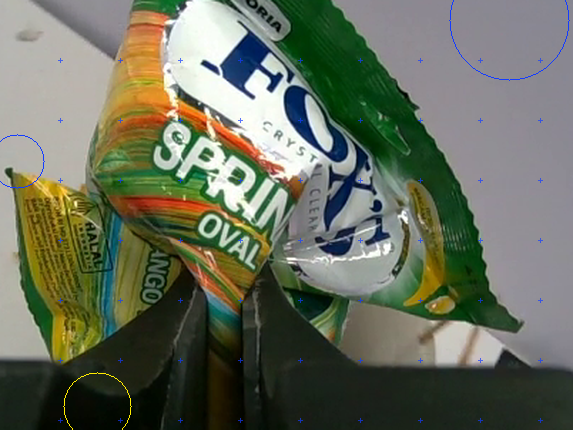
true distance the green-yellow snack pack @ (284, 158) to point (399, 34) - 39.9 cm.
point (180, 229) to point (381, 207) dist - 5.2 cm.
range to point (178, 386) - 8.2 cm.
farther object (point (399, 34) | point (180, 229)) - Point (399, 34).
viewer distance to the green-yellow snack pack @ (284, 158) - 11.9 cm.
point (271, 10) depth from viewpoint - 12.7 cm.
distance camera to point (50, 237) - 13.7 cm.
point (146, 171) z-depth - 11.3 cm.
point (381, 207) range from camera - 13.8 cm.
